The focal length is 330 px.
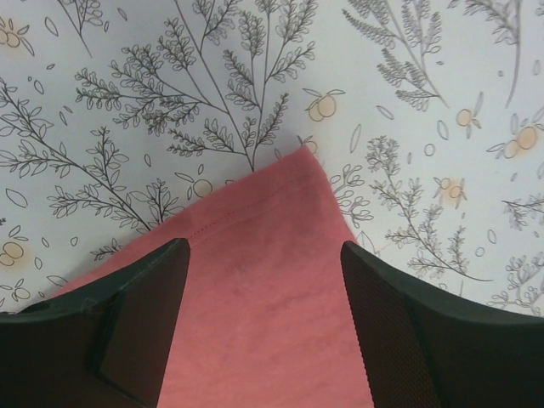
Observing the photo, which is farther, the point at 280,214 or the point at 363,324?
the point at 280,214

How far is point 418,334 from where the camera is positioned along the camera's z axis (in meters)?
0.074

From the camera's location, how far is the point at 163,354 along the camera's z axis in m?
0.118

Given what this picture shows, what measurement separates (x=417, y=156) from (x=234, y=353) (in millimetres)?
152

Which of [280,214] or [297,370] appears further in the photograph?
[297,370]

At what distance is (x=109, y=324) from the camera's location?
0.255 ft

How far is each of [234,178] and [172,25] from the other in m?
0.069

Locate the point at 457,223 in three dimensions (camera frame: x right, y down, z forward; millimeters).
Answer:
(111, 10, 190)

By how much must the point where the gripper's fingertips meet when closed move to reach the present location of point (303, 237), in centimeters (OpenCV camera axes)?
(2.2, -0.2, 2.8)

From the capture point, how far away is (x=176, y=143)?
0.150 m

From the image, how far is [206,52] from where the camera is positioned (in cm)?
13.8

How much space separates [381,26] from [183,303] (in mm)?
167

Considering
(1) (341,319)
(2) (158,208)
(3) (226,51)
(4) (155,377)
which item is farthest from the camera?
(1) (341,319)

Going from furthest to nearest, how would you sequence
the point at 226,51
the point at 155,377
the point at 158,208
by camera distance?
1. the point at 158,208
2. the point at 226,51
3. the point at 155,377

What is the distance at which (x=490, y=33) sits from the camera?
15.3 cm

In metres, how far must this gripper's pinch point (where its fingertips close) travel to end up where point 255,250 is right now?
0.027

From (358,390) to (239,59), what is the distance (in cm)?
22.3

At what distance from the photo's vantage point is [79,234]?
158 millimetres

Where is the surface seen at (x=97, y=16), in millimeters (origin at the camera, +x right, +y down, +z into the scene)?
(-65, -74, 127)

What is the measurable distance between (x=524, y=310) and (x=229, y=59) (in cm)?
25.0

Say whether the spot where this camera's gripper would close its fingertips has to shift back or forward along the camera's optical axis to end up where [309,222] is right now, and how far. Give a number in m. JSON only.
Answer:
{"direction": "forward", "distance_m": 0.026}

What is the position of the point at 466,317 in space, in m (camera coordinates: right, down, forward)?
(0.040, 0.022, 0.066)

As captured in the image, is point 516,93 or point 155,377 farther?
point 516,93

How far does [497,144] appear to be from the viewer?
17.5cm

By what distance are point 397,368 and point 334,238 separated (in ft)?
0.323

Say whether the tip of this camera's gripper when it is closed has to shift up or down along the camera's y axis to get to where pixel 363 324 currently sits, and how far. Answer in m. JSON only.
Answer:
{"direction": "down", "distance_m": 0.023}

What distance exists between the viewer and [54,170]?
0.477ft
